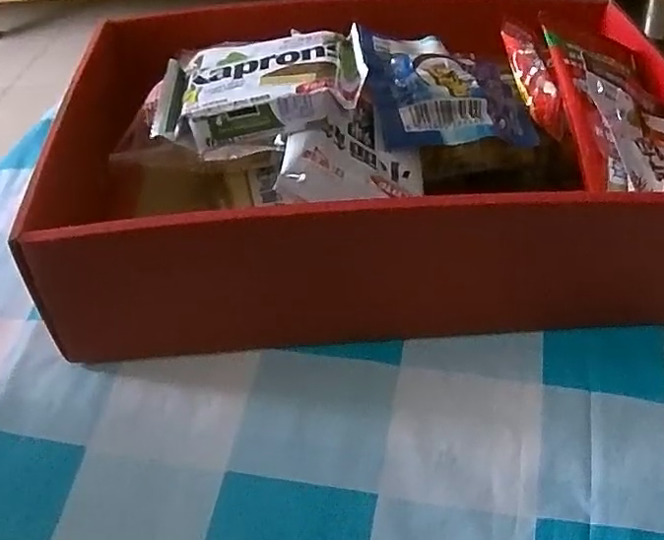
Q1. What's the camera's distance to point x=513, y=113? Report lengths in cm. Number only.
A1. 32.2

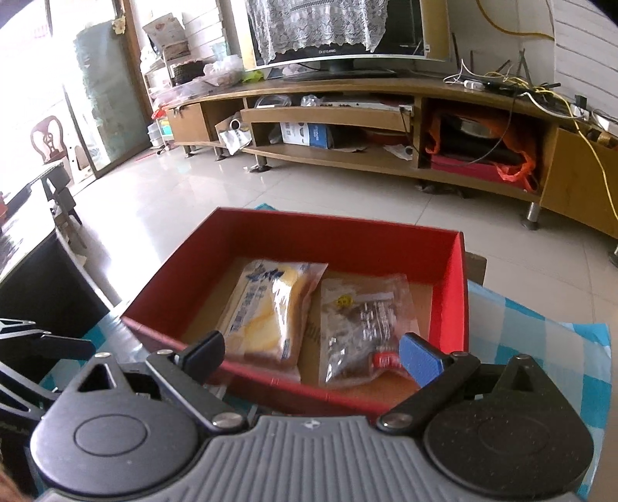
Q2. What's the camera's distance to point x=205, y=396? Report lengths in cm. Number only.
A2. 6.6

